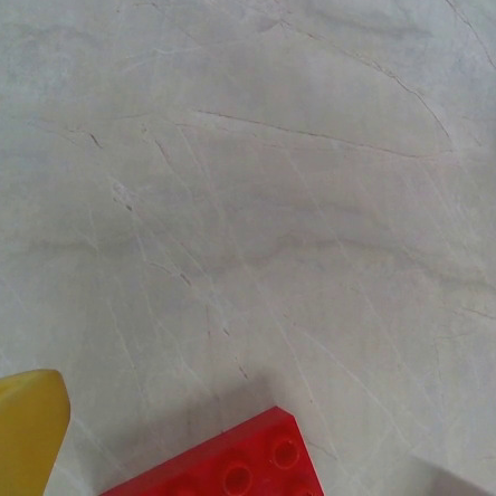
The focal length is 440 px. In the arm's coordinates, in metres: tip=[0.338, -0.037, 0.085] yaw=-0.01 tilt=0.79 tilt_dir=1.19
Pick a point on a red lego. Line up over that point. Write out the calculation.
Red lego: at (259, 457)
Where the gripper would land: (221, 377)
Error right in the image ≈ 0.008 m
Error up in the image ≈ -0.023 m
Image right, in the arm's axes = (cos(yaw), sin(yaw)) = (cos(-0.01), sin(-0.01)) = (1.000, -0.010)
Image up, in the arm's axes = (-sin(yaw), cos(yaw)) = (0.010, 1.000)
Move = error right · image right + error up · image up = 0.008 · (1.000, -0.010) + (-0.023) · (0.010, 1.000) = (0.008, -0.023) m
Target = tip + move = (0.338, -0.037) + (0.008, -0.023) = (0.346, -0.060) m
Distance to move = √(0.008² + (-0.023)²) = 0.024 m
Lined up before the move (within 0.02 m)? 0.024 ≥ 0.02, so no
